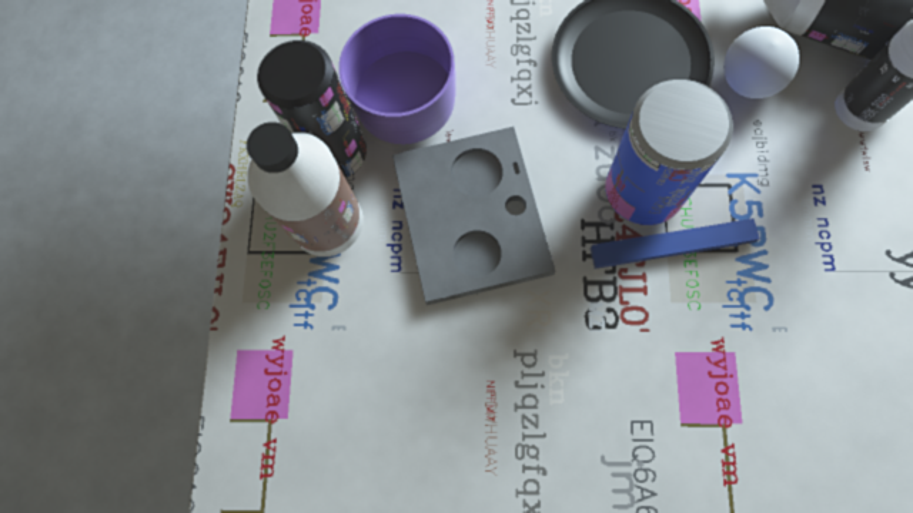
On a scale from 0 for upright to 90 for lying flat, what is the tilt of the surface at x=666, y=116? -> Approximately 90 degrees
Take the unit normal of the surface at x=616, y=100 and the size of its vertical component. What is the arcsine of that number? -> Approximately 90 degrees
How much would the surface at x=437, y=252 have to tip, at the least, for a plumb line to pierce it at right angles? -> Approximately 0 degrees
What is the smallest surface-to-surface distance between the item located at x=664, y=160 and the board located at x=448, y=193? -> Approximately 2 in
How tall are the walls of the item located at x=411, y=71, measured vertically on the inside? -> Approximately 2 in
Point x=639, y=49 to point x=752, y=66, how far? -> Approximately 4 in
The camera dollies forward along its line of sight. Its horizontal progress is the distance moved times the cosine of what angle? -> Approximately 74 degrees
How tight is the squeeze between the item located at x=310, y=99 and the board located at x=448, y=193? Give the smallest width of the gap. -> Approximately 1 in
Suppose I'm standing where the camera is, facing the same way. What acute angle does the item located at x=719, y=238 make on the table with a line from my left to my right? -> Approximately 9 degrees
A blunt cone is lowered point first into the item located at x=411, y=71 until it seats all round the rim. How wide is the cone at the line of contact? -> Approximately 4 in
